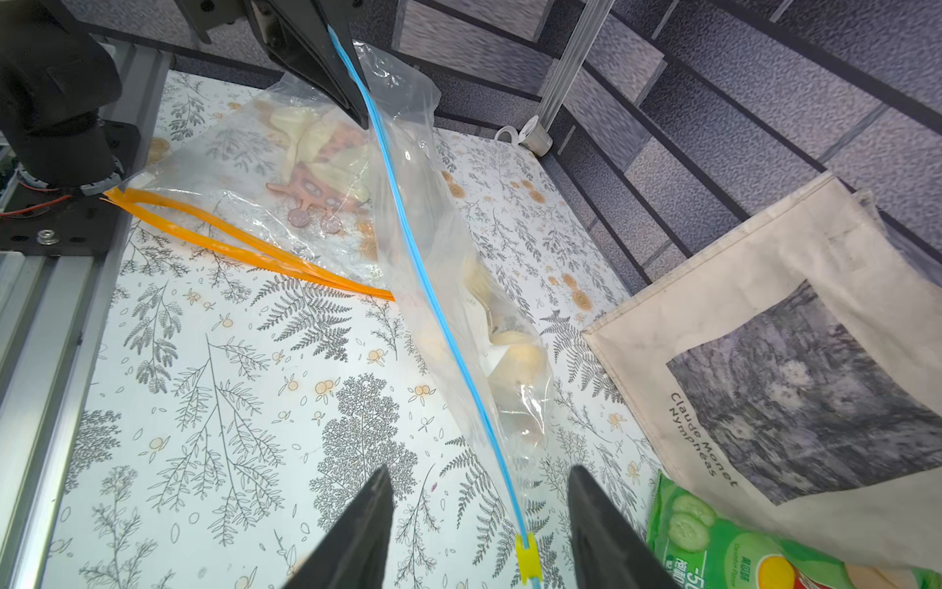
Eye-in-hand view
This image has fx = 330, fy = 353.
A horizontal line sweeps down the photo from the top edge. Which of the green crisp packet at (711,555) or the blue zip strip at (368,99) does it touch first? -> the blue zip strip
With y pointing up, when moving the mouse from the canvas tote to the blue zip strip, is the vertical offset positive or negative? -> positive
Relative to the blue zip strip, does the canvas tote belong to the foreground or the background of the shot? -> the background
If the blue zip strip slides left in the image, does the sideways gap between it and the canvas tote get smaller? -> no
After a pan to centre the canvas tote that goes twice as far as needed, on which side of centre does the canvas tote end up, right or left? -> left
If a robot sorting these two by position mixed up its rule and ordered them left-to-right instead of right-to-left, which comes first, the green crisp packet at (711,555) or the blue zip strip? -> the blue zip strip
